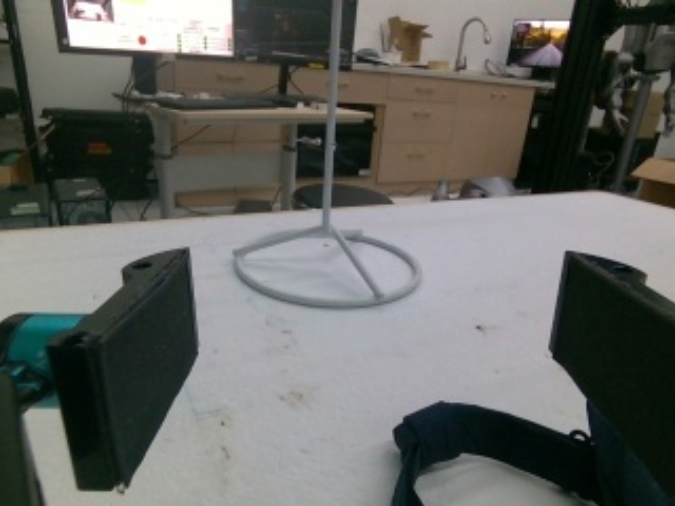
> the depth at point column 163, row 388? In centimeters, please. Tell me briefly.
It's 8.1 cm away.
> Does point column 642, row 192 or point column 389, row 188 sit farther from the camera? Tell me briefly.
It would be point column 389, row 188.
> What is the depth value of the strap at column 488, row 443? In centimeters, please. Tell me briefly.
The camera is 17.8 cm from the strap at column 488, row 443.
